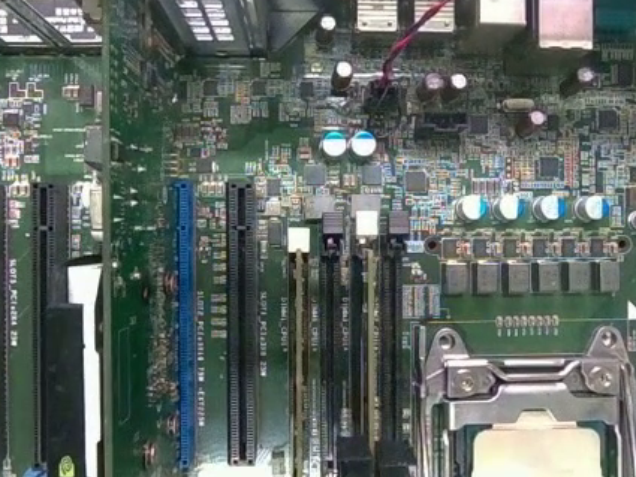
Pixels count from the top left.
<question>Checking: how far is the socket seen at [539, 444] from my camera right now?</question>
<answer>~192 mm</answer>
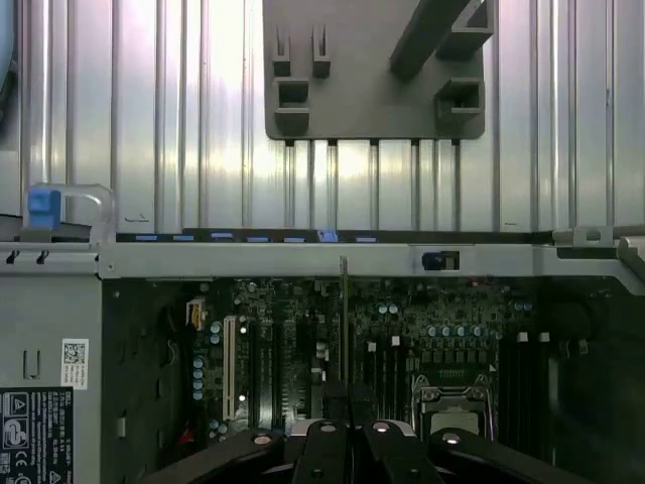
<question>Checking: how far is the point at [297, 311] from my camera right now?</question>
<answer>~352 mm</answer>
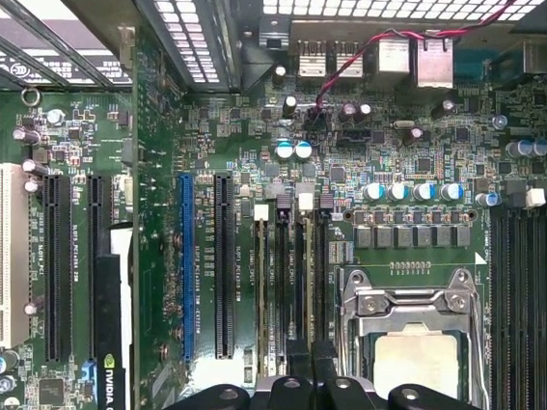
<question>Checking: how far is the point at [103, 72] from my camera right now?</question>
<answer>~176 mm</answer>
